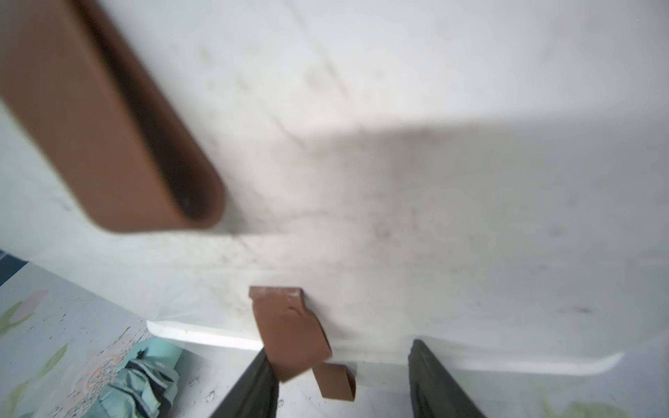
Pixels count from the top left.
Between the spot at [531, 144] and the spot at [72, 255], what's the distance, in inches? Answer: ~5.2 inches
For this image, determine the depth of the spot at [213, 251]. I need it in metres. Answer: ~0.068 metres
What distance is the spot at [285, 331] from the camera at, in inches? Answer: ~3.2 inches
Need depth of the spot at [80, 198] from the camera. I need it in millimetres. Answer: ~43 millimetres
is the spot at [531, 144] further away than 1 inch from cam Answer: yes
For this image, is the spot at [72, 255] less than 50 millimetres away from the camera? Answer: no
